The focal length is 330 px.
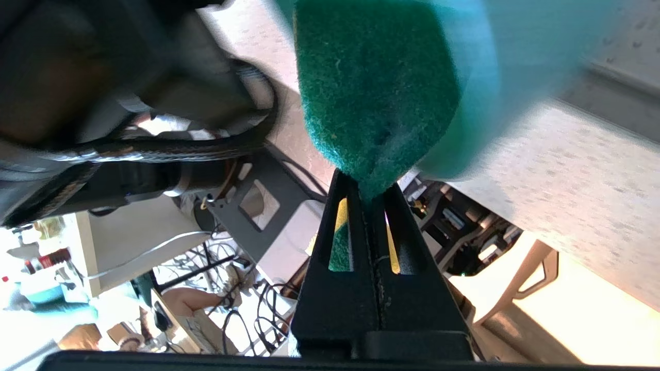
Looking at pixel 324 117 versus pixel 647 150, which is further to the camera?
pixel 647 150

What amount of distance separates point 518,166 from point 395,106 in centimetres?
21.5

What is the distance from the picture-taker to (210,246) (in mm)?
2315

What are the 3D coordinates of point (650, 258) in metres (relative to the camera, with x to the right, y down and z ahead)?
(0.233, 0.053, 0.237)

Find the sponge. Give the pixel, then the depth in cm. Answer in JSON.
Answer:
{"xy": [372, 87], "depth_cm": 10.2}

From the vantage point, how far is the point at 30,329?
3043mm

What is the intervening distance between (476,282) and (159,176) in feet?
3.220

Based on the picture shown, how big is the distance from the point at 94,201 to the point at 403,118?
35.1 centimetres

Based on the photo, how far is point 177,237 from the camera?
1685mm

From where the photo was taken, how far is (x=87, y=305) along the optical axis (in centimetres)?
325.3

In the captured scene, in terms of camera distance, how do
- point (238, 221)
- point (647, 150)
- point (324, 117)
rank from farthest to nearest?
point (238, 221), point (647, 150), point (324, 117)

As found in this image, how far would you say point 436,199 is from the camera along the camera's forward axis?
1.032 m

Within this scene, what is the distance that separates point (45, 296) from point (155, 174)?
3618mm

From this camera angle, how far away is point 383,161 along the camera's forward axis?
0.338 ft

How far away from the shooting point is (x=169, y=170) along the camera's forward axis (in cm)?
40.1

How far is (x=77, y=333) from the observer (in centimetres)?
331.9

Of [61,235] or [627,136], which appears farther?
[61,235]

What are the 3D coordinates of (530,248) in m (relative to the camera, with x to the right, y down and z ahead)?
(0.543, 0.169, 0.889)
